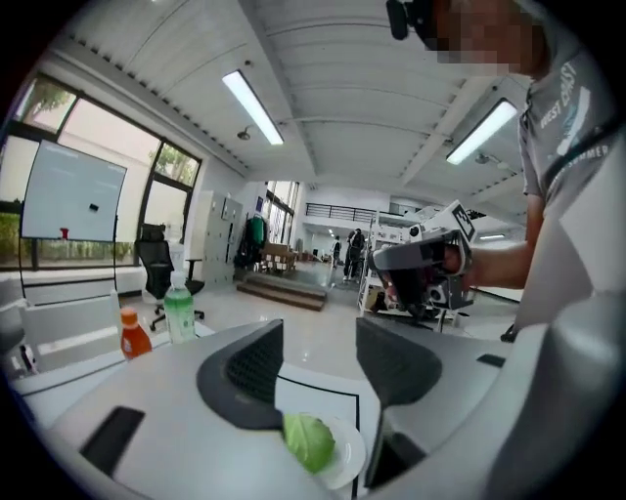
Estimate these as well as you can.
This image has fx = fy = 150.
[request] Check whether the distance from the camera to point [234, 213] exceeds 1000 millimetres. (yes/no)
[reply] yes
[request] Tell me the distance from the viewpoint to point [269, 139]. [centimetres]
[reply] 174.1 centimetres
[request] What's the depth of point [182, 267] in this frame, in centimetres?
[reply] 187.4 centimetres
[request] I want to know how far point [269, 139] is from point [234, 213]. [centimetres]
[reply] 171.5 centimetres
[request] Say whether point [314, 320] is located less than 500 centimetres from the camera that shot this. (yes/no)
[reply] yes
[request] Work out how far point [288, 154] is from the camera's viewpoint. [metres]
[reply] 2.650 metres
